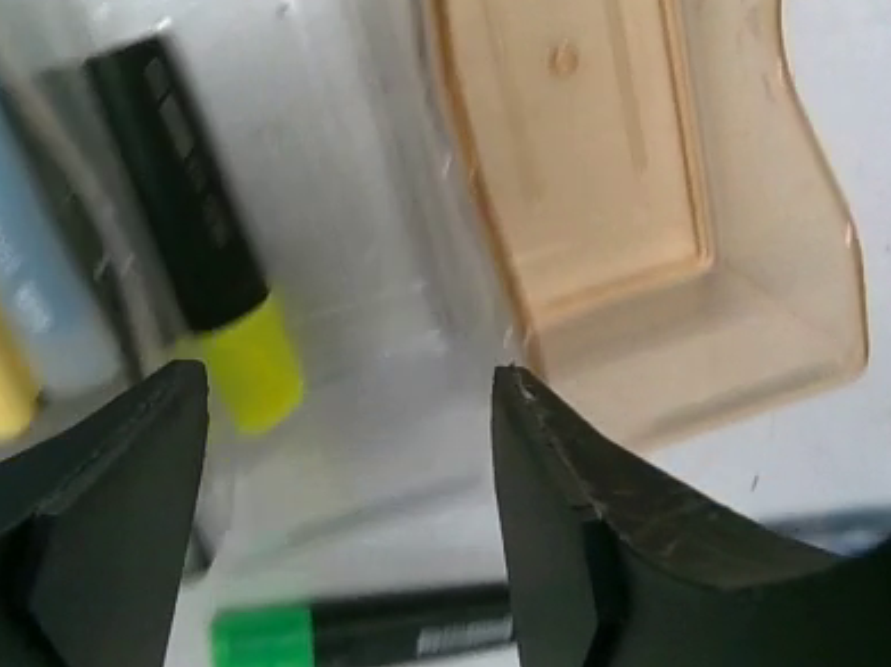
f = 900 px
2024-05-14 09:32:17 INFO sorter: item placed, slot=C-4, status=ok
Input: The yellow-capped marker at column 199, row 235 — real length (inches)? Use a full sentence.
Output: Tip to tip, the yellow-capped marker at column 199, row 235 measures about 4.1 inches.
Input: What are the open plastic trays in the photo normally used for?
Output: Holding and sorting small items
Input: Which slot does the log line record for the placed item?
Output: The log line records slot C-4.
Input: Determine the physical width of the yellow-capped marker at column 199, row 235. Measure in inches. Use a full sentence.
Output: The yellow-capped marker at column 199, row 235 is roughly 0.8 inches across.
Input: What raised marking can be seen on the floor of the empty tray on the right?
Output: It has a small round bump near the top of the photo.
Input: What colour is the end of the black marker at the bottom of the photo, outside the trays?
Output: Green
